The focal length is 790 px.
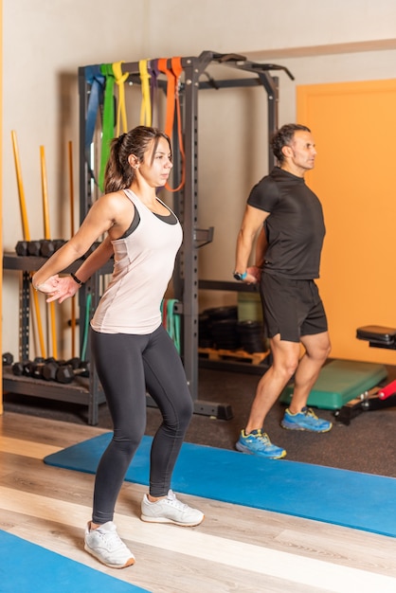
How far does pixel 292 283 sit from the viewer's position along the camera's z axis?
3.77m

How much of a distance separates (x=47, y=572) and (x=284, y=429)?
1.87m

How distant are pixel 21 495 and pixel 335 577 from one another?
1.32 meters

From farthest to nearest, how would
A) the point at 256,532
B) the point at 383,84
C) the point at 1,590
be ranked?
the point at 383,84, the point at 256,532, the point at 1,590

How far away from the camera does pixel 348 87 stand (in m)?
5.51

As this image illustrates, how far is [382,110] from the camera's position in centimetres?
544

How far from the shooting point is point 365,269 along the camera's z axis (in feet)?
18.5

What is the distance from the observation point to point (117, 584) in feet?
7.82

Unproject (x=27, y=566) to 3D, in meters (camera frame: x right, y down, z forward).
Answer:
(-0.54, 0.86, 2.51)

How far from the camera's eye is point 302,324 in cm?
392

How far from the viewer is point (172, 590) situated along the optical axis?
2.36 metres

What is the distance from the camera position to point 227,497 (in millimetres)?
3080

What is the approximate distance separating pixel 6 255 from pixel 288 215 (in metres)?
1.76

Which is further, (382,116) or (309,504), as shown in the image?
(382,116)

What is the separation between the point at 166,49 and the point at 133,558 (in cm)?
445

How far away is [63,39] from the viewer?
5172mm

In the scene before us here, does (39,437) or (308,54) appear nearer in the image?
(39,437)

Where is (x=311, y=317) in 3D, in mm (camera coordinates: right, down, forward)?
(559, 105, 3893)

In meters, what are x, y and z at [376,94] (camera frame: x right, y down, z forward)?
(1.23, -1.40, 5.44)

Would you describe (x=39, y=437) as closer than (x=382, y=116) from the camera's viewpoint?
Yes

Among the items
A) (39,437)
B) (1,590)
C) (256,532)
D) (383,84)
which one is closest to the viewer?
(1,590)

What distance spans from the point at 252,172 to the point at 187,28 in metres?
1.20

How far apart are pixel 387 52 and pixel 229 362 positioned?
2.39 m
